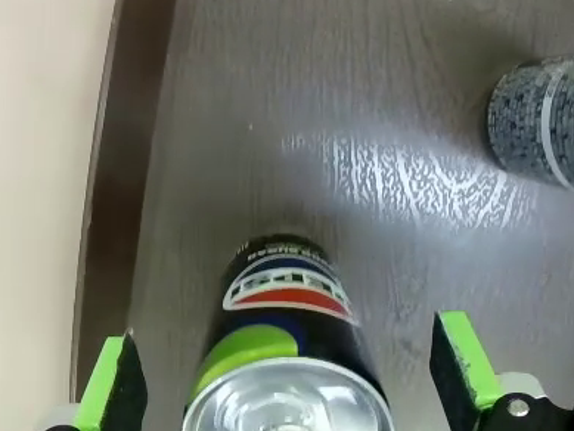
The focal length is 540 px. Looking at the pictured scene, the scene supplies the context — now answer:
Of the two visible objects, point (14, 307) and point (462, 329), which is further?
point (14, 307)

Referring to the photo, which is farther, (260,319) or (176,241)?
(176,241)

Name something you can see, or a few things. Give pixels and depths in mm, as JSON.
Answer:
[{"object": "brown tray", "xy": [227, 34], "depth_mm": 210}]

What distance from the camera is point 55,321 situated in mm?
237

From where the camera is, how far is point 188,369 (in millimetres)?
242

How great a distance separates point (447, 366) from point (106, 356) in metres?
0.082

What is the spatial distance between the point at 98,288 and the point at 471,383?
162 millimetres

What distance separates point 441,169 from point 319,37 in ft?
0.254

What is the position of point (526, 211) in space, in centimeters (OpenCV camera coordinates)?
(11.2, 0.0, 23.3)

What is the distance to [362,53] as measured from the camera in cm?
21.5

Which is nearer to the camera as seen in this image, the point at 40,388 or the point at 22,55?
the point at 22,55

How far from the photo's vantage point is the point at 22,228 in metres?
0.226

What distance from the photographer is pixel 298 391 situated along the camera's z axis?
0.119 m

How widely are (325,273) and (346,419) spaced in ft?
0.241

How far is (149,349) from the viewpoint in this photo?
238 mm

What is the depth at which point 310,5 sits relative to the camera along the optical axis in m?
0.209

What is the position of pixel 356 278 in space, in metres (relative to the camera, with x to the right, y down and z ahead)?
(0.031, 0.028, 0.235)

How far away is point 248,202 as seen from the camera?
8.88 inches
